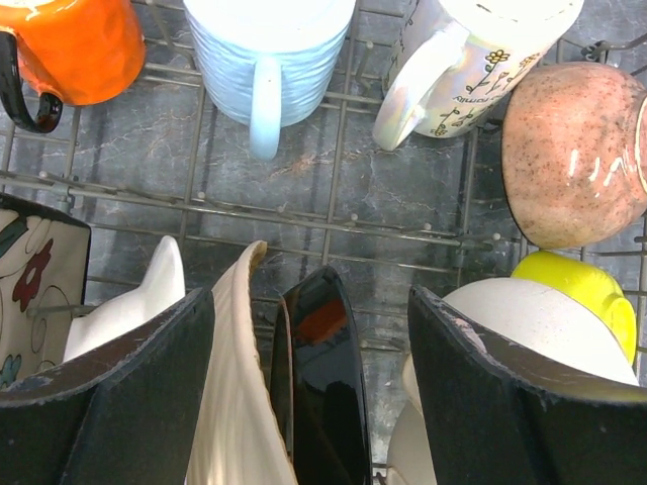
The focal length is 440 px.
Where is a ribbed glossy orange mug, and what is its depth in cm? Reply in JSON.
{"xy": [74, 37], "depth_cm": 24.8}
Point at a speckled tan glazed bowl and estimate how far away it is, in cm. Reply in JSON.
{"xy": [586, 131], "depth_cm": 24.9}
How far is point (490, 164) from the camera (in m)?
0.384
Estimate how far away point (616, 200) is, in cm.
25.7
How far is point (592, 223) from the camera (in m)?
0.267
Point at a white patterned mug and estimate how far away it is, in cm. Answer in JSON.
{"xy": [470, 44], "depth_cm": 23.1}
